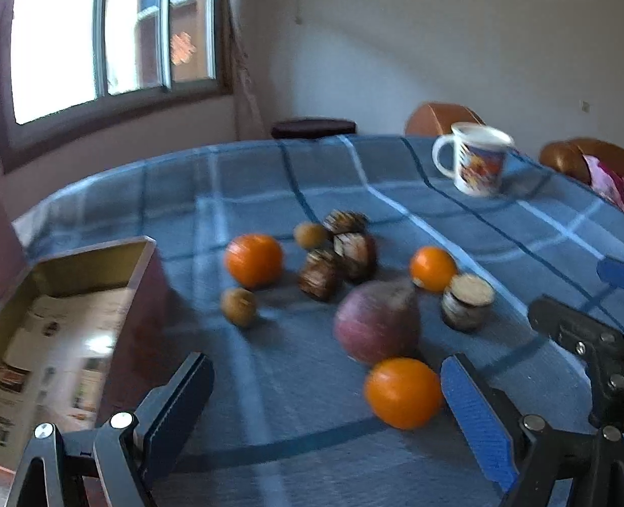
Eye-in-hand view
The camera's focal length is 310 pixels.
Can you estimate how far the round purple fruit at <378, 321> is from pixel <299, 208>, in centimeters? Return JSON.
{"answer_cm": 24.0}
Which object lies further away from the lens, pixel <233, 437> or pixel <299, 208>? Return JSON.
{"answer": "pixel <299, 208>"}
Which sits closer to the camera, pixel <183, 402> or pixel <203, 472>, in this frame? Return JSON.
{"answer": "pixel <183, 402>"}
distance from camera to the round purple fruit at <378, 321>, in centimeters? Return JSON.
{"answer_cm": 15.5}
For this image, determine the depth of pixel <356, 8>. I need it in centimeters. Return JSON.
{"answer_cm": 188.8}
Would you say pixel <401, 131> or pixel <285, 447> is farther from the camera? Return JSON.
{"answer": "pixel <401, 131>"}
